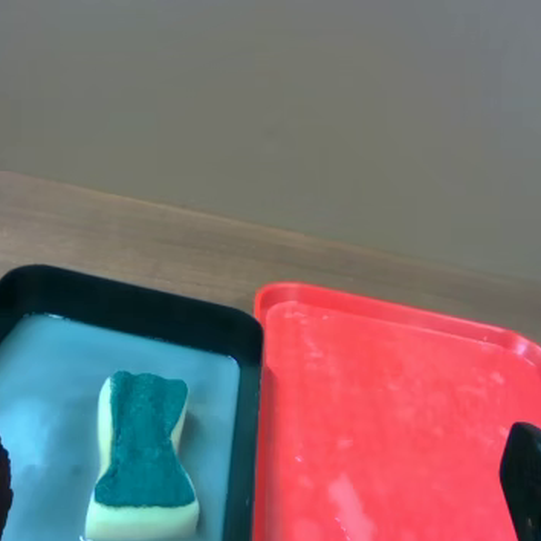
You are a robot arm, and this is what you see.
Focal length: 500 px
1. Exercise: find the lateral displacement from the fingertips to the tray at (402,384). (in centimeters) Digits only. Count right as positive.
12.0
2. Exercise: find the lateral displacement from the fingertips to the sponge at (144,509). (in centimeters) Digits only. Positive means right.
-5.2
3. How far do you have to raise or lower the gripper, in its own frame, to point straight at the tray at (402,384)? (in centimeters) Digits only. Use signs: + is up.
-18.5
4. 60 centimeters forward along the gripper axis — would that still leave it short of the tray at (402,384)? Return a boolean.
false
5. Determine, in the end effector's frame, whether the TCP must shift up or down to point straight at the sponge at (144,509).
down
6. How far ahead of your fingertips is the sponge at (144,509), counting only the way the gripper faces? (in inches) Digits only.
3.6
